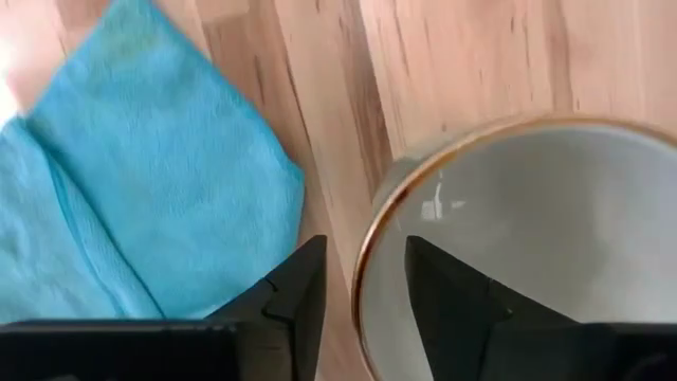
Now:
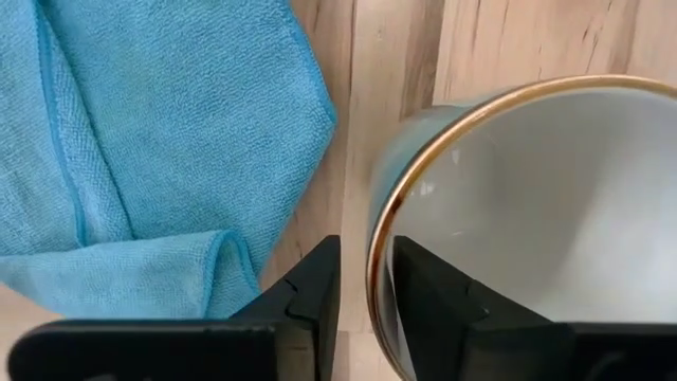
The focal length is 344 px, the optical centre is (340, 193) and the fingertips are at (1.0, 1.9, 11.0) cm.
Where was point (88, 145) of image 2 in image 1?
[110, 255]
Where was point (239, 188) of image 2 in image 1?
[241, 259]
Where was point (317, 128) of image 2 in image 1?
[288, 189]
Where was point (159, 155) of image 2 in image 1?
[169, 247]
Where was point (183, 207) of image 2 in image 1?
[200, 287]
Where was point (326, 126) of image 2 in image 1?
[294, 185]
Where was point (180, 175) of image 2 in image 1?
[190, 260]
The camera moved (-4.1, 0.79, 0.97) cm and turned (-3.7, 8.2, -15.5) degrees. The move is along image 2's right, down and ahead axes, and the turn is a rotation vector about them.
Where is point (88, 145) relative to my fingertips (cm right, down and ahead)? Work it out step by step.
Same point in image 1: (110, 255)
Lens distortion: small
With the camera's turn undone = (110, 255) rotated by (3.7, -8.2, 15.5) degrees = (26, 161)
Parallax in x = 26 - 88 = -62 px
Pixels from centre = 26 - 340 = -314 px
Depth = (focal length * move right - pixels from centre * move ahead) / parallax = (344 * (-4.1) - (-314) * 0.97) / (-62) = (-1410.4 - (-304.58)) / (-62) = -1105.82 / (-62) = 17.8 cm
Right of the camera ≈ -13.3 cm
Down from the camera ≈ -2.5 cm
From the fingertips = (right, down, depth) - fingertips = (-13.3, -2.5, 17.8) - (1.0, 1.9, 11.0) = (-14.3, -4.4, 6.8) cm
Would the fingertips close on that exact spot? no
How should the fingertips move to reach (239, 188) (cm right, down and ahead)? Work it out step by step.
Same point in image 1: (241, 259)
Lens distortion: small
With the camera's turn undone = (241, 259) rotated by (3.7, -8.2, 15.5) degrees = (175, 203)
Parallax in x = 175 - 239 = -64 px
Pixels from centre = 175 - 340 = -165 px
Depth = (focal length * move right - pixels from centre * move ahead) / parallax = (344 * (-4.1) - (-165) * 0.97) / (-64) = (-1410.4 - (-160.05)) / (-64) = -1250.35 / (-64) = 19.5 cm
Right of the camera = (x - centre x) * depth / focal length = (239 - 340) * 19.5 / 344 = -5.7 cm
Down from the camera = (y - centre y) * depth / focal length = (188 - 193) * 19.5 / 344 = -0.3 cm
From the fingertips = (right, down, depth) - fingertips = (-5.7, -0.3, 19.5) - (1.0, 1.9, 11.0) = (-6.7, -2.2, 8.5) cm
Would the fingertips close on that exact spot? no
